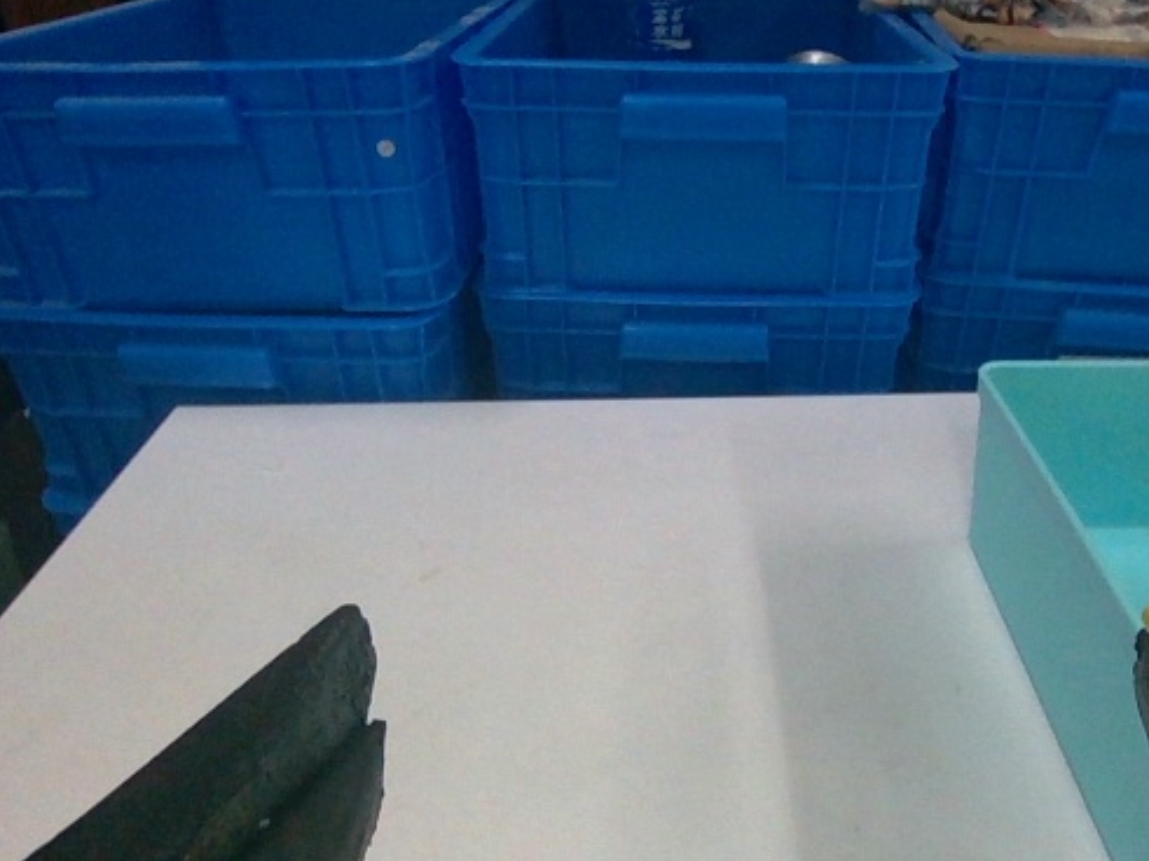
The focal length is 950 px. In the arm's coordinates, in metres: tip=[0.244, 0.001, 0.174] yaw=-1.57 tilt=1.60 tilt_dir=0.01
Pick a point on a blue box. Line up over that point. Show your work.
Blue box: pixel (1040, 590)
Going straight down, the gripper lands: below the picture
Offset right in the picture ≈ 0.137 m
Offset up in the picture ≈ 0.234 m
Picture right, in the arm's axes = (cos(yaw), sin(yaw)) = (cos(-1.57), sin(-1.57)) = (0.001, -1.000)
Picture up, in the arm's axes = (-sin(yaw), cos(yaw)) = (1.000, 0.001)
Move = offset right × picture right + offset up × picture up = 0.137 × (0.001, -1.000) + 0.234 × (1.000, 0.001) = (0.234, -0.137) m
New position = tip + move = (0.244, 0.001) + (0.234, -0.137) = (0.478, -0.136) m
Length of the move = √(0.234² + (-0.137)²) = 0.271 m
Lined up before the move (within 0.02 m)? 0.271 ≥ 0.02, so no
